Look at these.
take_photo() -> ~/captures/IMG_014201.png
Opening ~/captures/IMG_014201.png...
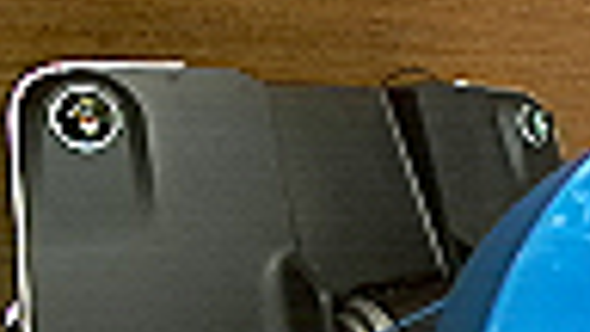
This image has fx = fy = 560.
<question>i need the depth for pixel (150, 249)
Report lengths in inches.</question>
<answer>About 18.5 in.</answer>
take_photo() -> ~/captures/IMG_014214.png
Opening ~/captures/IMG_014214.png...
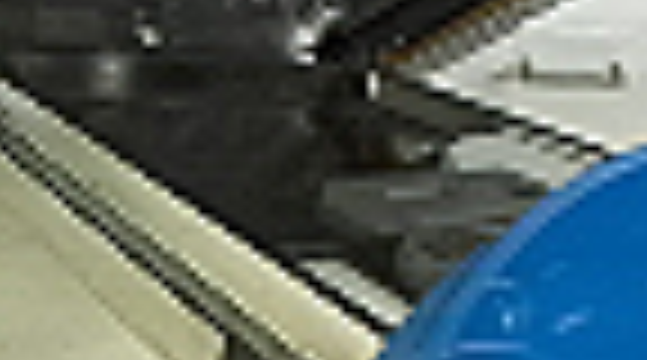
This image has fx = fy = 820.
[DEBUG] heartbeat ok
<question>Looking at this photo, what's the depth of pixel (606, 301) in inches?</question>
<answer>Looks like 8.6 in.</answer>
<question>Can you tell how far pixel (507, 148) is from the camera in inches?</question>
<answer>Looks like 35.5 in.</answer>
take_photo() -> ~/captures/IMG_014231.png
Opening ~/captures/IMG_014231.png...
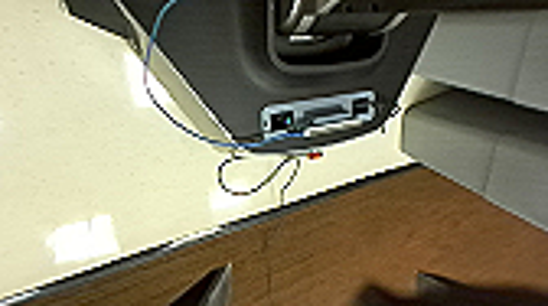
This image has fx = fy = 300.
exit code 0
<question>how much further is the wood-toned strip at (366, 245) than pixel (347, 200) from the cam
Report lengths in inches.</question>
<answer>I'd say 7.3 in.</answer>
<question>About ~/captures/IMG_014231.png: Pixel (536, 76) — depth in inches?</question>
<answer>Its depth is about 28.8 in.</answer>
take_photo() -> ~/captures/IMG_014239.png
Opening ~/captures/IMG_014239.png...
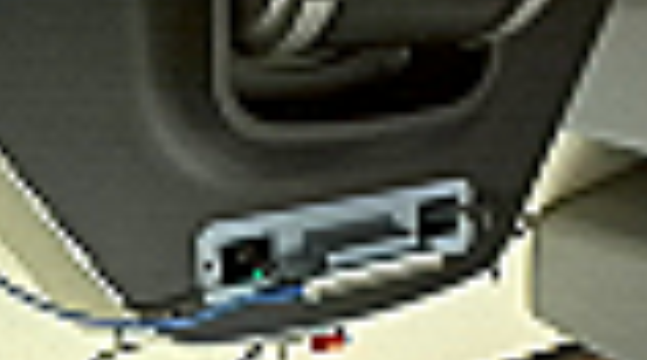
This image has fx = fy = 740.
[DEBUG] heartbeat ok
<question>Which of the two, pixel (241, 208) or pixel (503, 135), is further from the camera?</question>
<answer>Pixel (503, 135) is the farther one.</answer>
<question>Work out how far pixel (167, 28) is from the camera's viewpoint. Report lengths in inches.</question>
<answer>That's 15.8 in.</answer>
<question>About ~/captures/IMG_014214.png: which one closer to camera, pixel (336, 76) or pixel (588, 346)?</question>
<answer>Should be pixel (588, 346).</answer>
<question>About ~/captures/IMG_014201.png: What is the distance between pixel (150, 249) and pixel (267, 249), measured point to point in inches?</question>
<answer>It comes to 3.9 in.</answer>
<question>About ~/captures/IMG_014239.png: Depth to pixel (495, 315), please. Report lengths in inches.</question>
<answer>46.6 in from the camera.</answer>
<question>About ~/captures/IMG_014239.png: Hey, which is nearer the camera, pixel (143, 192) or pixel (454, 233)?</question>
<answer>Pixel (143, 192), it seems.</answer>
